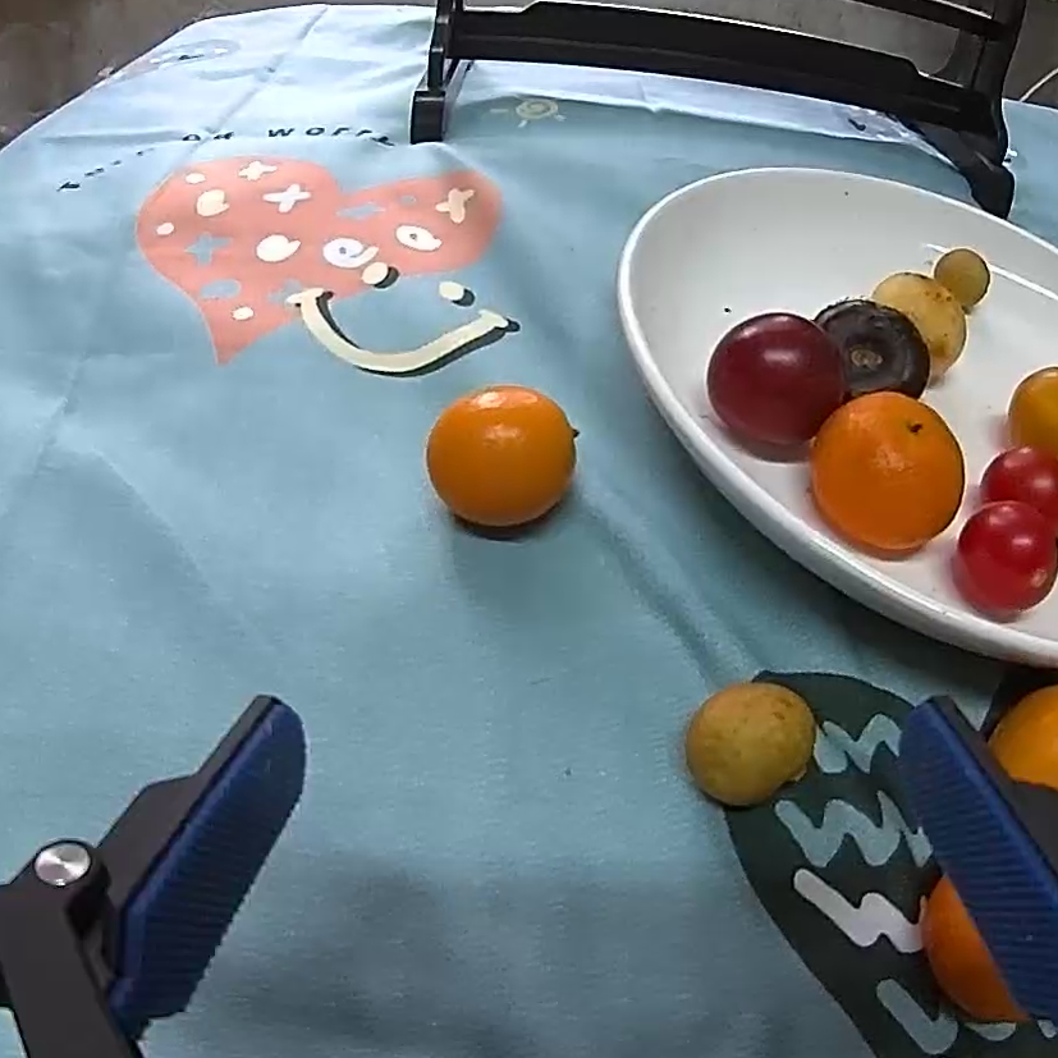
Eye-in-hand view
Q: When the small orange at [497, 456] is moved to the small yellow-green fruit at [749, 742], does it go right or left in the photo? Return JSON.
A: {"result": "right"}
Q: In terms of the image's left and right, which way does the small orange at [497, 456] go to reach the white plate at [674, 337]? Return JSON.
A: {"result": "right"}
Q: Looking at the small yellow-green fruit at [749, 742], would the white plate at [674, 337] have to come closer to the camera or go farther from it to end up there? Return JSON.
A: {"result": "closer"}
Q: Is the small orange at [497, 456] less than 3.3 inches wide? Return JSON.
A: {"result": true}
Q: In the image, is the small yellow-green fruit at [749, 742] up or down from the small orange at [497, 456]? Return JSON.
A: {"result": "down"}
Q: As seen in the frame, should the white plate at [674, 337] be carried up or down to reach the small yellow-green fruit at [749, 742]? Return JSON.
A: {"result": "down"}
